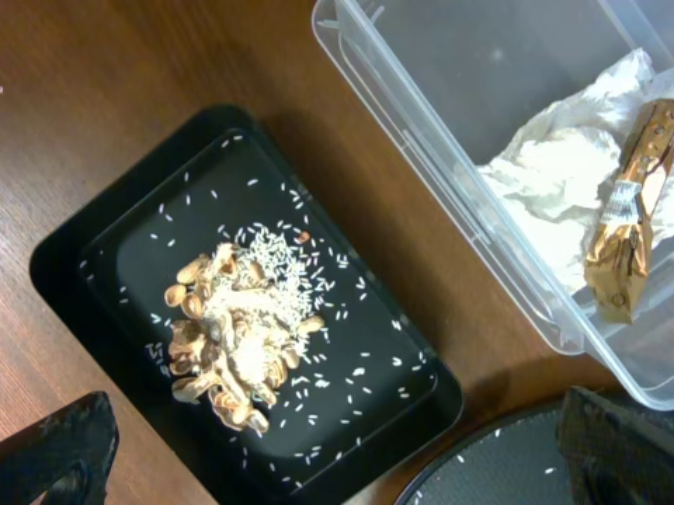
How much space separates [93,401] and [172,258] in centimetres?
26.4

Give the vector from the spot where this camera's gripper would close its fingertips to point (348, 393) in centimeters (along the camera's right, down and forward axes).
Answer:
(0.9, 7.4, 25.4)

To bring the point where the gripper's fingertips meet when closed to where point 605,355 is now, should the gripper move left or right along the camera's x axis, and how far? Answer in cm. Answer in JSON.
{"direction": "right", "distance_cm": 14.6}

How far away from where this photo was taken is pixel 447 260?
1.120ft

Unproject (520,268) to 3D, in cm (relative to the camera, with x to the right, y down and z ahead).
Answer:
(13.4, 1.2, 33.2)

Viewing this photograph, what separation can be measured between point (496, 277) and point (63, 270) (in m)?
0.318

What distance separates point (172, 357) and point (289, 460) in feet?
0.399

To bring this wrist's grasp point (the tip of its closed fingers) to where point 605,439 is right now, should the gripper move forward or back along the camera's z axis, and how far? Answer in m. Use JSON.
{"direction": "back", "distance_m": 0.017}

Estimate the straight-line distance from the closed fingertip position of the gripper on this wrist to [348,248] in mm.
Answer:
244

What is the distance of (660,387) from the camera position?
25.2 cm

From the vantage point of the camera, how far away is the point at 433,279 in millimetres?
343

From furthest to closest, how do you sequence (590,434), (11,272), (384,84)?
(11,272) > (384,84) > (590,434)

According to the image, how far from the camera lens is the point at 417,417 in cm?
34.0

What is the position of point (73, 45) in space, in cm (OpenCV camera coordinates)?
(-18.8, -14.8, 32.4)

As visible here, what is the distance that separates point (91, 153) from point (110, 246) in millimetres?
68

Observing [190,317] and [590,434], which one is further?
[190,317]

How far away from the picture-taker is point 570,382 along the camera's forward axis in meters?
0.351

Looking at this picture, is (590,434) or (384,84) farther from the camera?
(384,84)

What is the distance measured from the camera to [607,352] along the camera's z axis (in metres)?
0.242

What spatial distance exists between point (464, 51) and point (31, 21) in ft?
1.010

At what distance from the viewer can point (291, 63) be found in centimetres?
32.8

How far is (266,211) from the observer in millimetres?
336

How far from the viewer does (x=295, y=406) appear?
35.0 centimetres

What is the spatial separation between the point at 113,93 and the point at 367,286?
0.760ft

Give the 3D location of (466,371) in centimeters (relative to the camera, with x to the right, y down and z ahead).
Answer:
(10.0, 9.1, 35.0)

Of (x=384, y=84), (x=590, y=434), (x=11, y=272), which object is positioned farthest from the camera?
(x=11, y=272)
